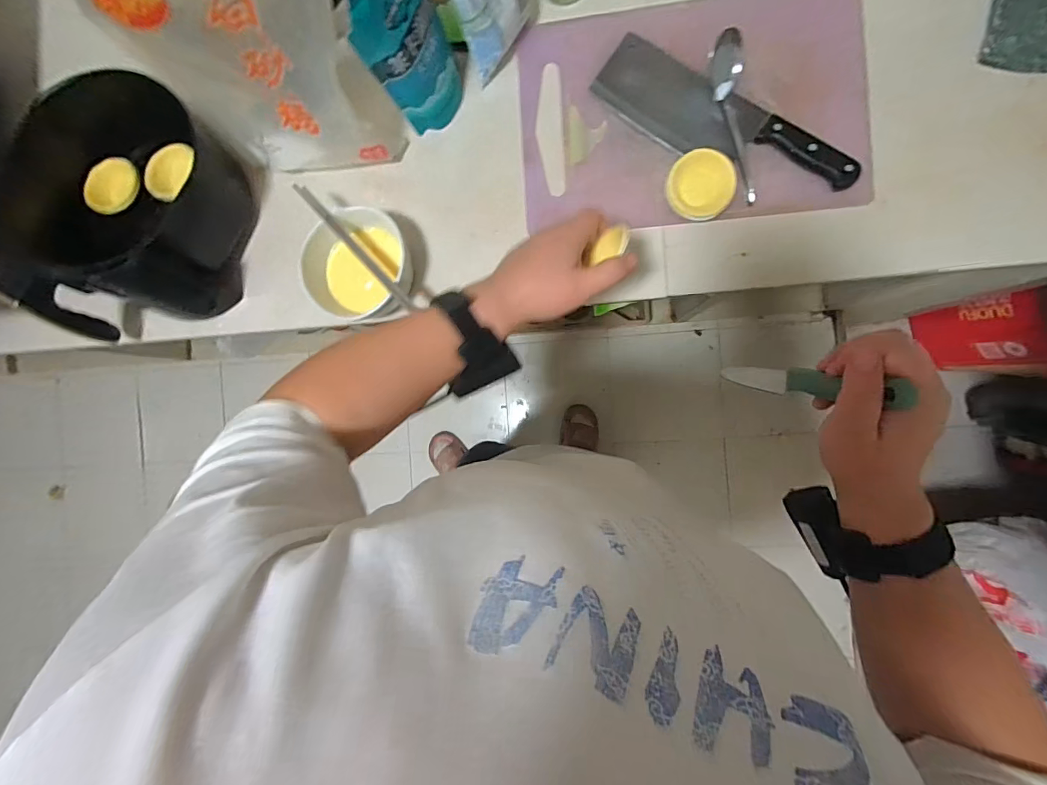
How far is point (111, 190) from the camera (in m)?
0.516
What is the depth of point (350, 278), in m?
0.480
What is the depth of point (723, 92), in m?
0.444
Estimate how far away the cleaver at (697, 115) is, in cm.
47.7
